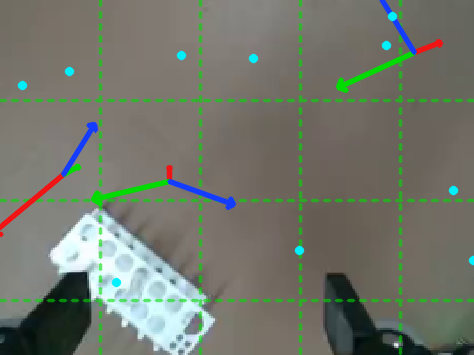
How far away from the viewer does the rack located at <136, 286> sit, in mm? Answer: approximately 526 mm
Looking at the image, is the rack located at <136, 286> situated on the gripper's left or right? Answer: left
